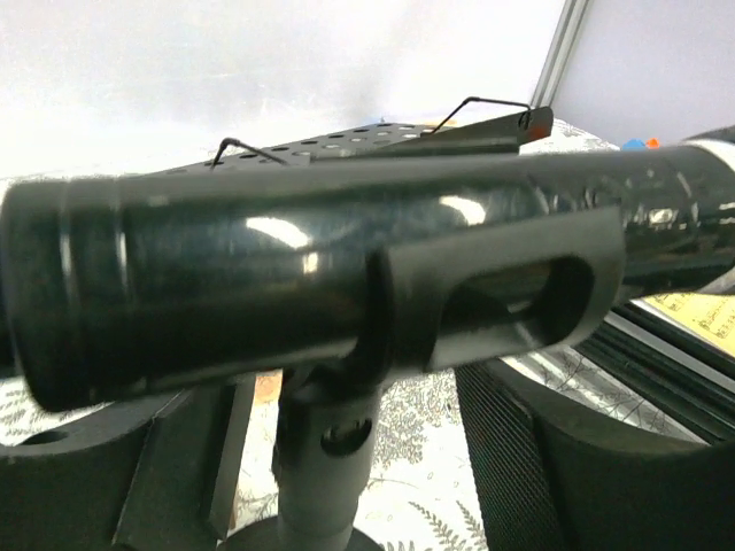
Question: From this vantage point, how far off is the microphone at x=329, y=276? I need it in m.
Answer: Around 0.066 m

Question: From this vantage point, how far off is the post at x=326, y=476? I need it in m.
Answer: Around 0.109 m

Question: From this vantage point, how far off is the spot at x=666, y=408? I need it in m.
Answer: Around 0.310 m

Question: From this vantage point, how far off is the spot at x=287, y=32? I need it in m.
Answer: Around 0.571 m

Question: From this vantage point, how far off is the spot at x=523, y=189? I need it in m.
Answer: Around 0.079 m

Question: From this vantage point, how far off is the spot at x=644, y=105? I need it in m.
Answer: Around 0.791 m

